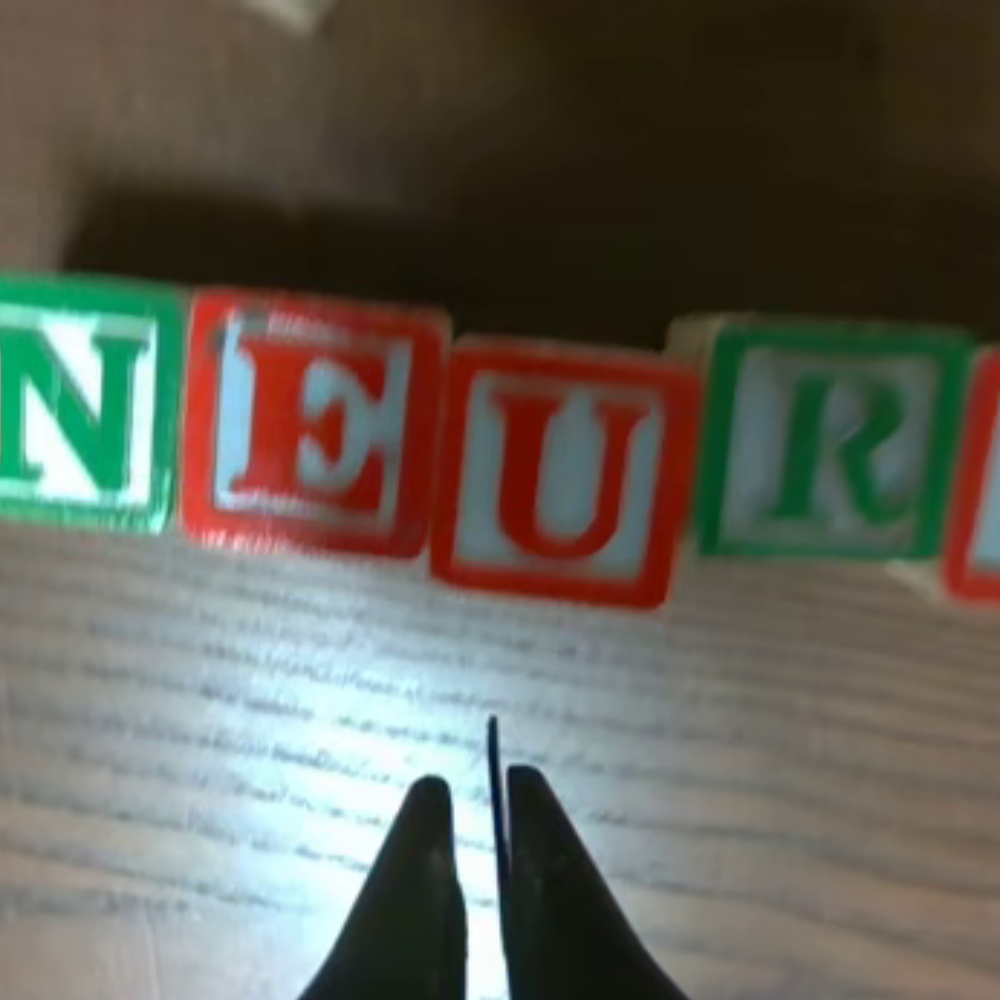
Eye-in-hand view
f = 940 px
Euclidean distance the green-faced cube near <65, 345> to the red-faced cube near <570, 417>: 0.06 m
gripper opening for the red-faced cube near <570, 417>: 0.03 m
